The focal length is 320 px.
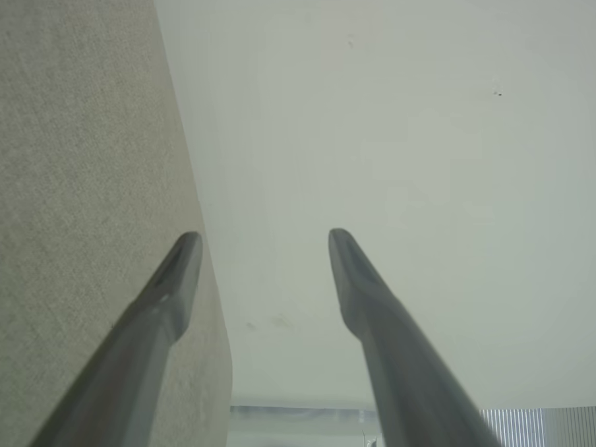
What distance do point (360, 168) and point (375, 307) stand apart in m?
0.601

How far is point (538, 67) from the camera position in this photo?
545 millimetres

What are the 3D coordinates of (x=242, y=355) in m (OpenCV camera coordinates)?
(-0.178, 0.419, 1.016)

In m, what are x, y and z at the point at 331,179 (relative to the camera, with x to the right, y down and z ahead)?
(0.068, -0.091, 0.667)

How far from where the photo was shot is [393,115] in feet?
1.948

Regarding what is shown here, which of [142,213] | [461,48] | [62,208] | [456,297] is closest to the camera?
[62,208]

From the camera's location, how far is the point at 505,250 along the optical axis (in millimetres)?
777

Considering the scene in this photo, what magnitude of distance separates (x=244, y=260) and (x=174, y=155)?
0.485 meters

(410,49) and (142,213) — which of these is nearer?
(142,213)

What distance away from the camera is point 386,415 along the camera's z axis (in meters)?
0.066

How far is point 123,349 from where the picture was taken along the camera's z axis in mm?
65

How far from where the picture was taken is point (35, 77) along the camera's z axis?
15.1 cm

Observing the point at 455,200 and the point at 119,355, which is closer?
the point at 119,355

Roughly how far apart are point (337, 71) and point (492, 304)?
0.741 meters

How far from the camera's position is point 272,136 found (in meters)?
0.611

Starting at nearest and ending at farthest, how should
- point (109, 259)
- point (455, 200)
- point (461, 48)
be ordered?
1. point (109, 259)
2. point (461, 48)
3. point (455, 200)

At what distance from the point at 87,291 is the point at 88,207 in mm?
52

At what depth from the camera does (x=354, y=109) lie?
585mm

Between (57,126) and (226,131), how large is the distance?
45.2 centimetres

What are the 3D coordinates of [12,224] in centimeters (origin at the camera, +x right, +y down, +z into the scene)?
(-13.4, 0.1, 14.0)

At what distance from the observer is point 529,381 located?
0.964m

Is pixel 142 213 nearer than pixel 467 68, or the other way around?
pixel 142 213

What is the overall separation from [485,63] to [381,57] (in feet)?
0.580
